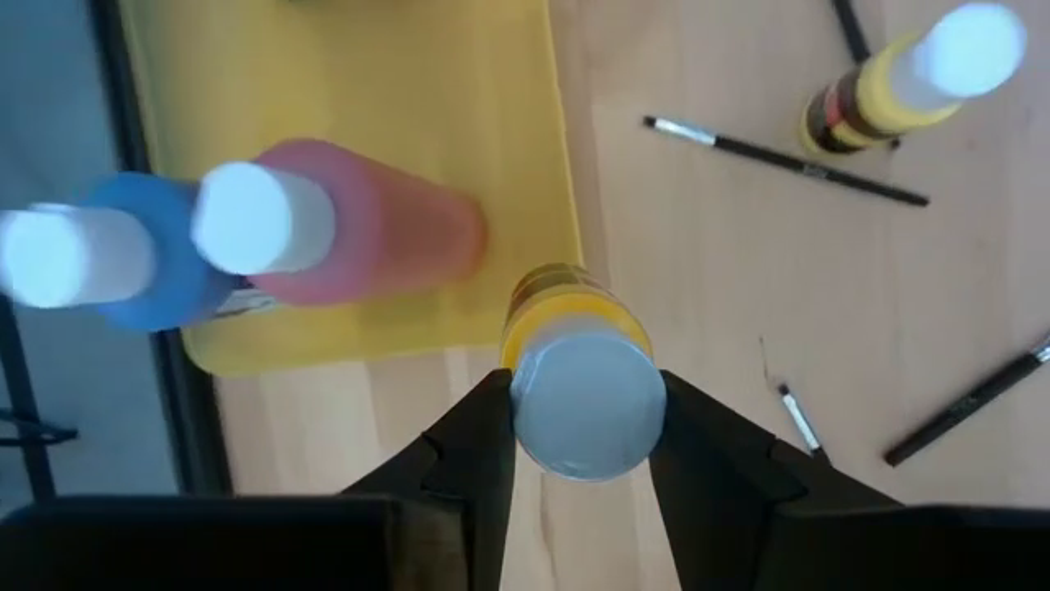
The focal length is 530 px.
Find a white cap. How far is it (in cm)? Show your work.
Position in the image: (264, 214)
Opposite edges: (252, 273), (277, 171)
Apparent size = √((277 − 252)² + (273 − 171)²) = 105 px
Real size ≈ 2.6 cm
Distance = focal length × real size ÷ apparent size = 530 × 2.6 ÷ 105 = 13.1 cm
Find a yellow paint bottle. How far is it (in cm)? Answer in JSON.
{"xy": [945, 66], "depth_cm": 16.0}
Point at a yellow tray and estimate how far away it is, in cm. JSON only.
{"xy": [410, 79], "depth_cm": 28.3}
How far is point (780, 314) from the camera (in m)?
0.268
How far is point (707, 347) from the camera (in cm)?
27.5
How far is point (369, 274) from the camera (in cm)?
15.8
